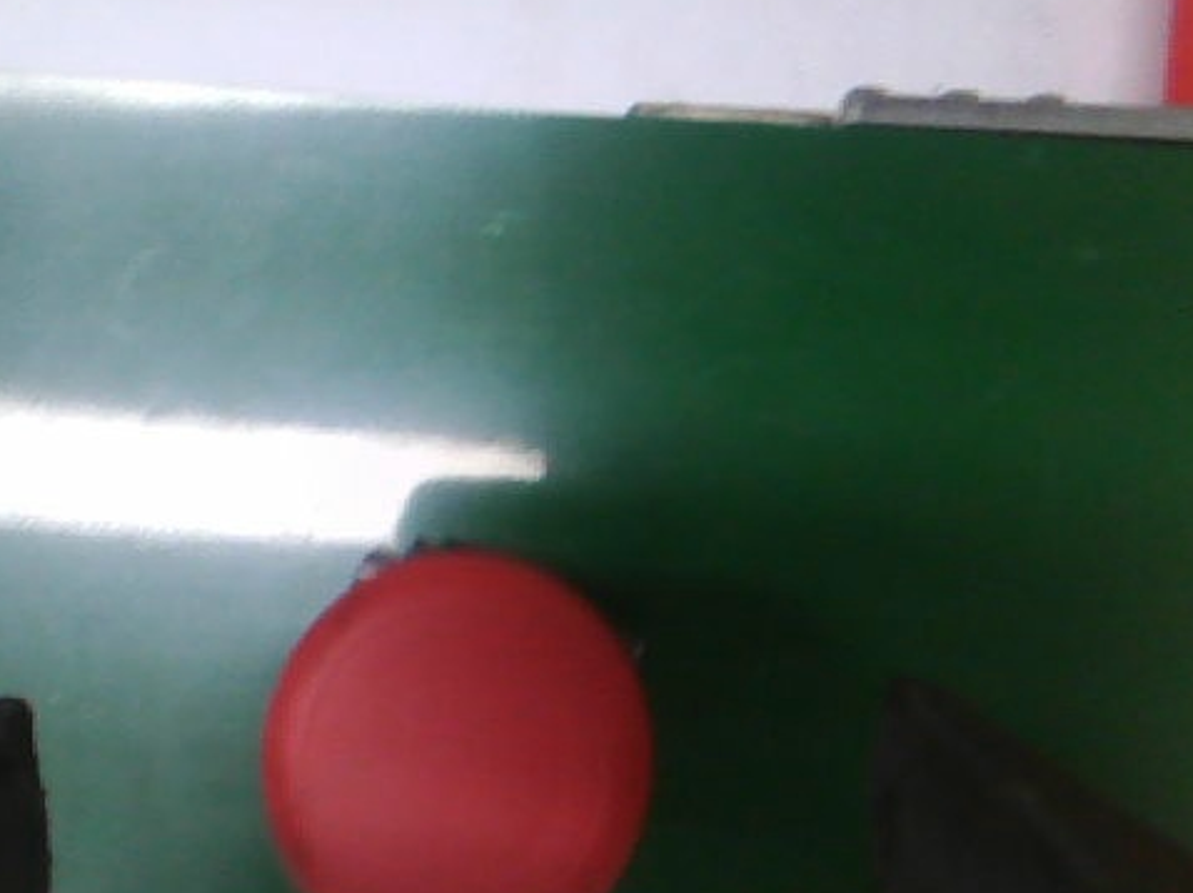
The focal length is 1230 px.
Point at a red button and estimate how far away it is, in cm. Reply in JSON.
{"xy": [455, 729], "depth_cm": 12.6}
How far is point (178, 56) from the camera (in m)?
0.274
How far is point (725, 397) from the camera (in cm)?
19.3
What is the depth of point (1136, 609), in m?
0.187
